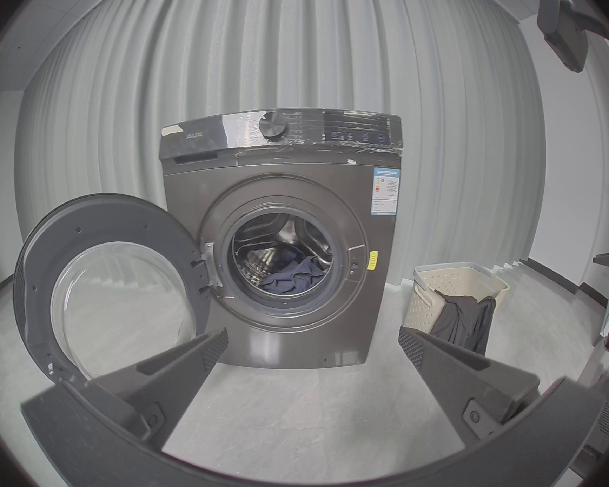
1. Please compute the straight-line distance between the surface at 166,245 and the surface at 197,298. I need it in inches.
around 6.2 in
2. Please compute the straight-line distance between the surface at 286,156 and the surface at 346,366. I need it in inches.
around 29.9 in
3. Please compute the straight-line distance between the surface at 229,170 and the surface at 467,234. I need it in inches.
around 58.8 in
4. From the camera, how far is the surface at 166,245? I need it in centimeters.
around 33.1 cm
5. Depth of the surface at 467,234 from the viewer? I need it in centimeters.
around 102.2 cm
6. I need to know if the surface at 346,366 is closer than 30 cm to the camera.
nope
